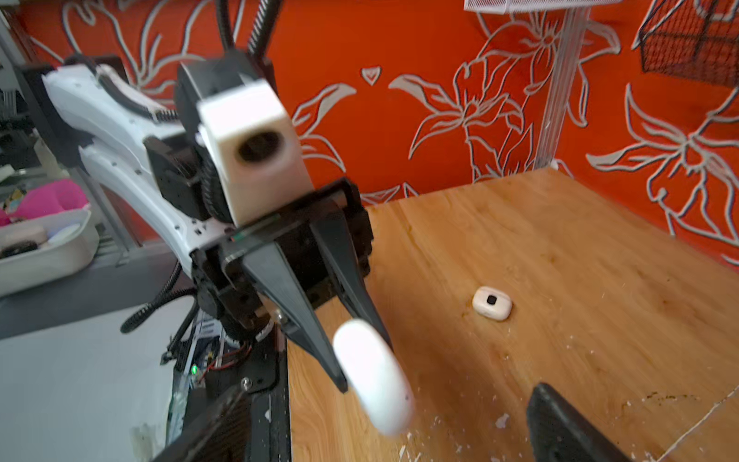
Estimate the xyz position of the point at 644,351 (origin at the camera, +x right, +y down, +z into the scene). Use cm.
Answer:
(36.0, 14.7, 38.9)

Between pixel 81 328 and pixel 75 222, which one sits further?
pixel 75 222

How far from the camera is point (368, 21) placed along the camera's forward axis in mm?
590

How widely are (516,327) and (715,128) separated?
0.477 m

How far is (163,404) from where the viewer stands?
1.312ft

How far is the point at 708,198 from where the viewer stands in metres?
0.515

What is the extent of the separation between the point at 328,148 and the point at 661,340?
648mm

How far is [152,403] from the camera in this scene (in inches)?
15.88

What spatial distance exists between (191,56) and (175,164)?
0.411m

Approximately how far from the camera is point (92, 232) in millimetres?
667

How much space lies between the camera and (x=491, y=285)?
504mm

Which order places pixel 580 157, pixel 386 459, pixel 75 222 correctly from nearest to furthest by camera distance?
pixel 386 459 → pixel 75 222 → pixel 580 157

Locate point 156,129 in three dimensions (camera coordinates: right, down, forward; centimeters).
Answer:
(-19.4, -8.8, 29.7)

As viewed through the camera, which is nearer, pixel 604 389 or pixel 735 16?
pixel 604 389

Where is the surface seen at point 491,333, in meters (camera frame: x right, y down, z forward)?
(0.173, 0.134, 0.434)

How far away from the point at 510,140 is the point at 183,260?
0.782 m

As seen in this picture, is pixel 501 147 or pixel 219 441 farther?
pixel 501 147

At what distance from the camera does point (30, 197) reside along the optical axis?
71.9 cm

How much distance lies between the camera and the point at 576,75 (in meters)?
0.715

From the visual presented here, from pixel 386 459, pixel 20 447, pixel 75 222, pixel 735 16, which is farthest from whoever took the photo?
pixel 75 222

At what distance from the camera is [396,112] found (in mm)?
693

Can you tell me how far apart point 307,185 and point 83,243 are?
67.3cm

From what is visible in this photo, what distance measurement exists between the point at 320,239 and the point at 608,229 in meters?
0.648
